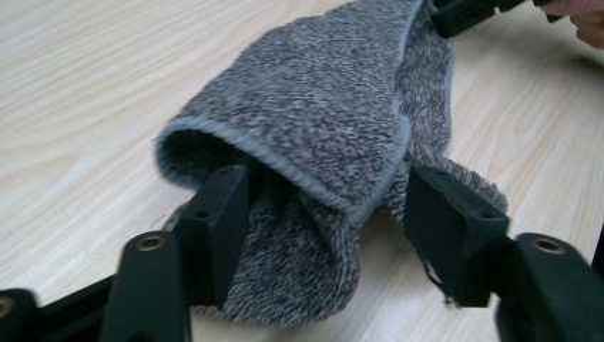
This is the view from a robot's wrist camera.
**The surface at 104,137 and the surface at 154,59: distance, in cm? Answer in JSON.**
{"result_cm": 7}

**Which is the more distant of the towel at pixel 321,107 and the surface at 198,244? Answer in JSON.**
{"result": "towel at pixel 321,107"}

**Estimate the distance between the camera and the surface at 361,308. I need it in cm. Answer in JSON.**
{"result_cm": 14}

